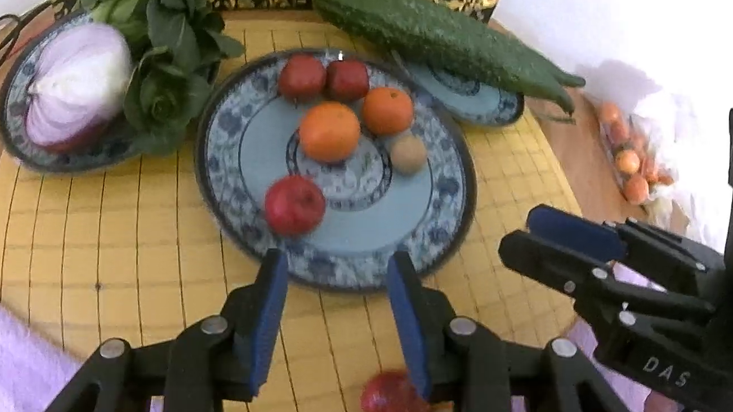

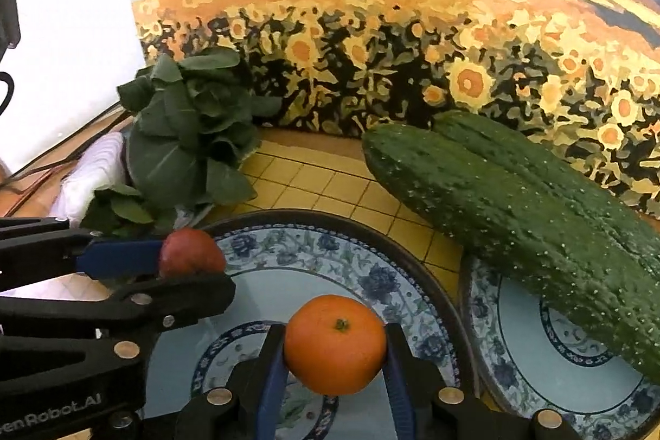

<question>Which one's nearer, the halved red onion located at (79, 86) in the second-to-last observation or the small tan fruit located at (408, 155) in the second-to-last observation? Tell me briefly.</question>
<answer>The closer one is the halved red onion.</answer>
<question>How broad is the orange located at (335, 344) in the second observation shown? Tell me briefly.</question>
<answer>Just about 3.3cm.</answer>
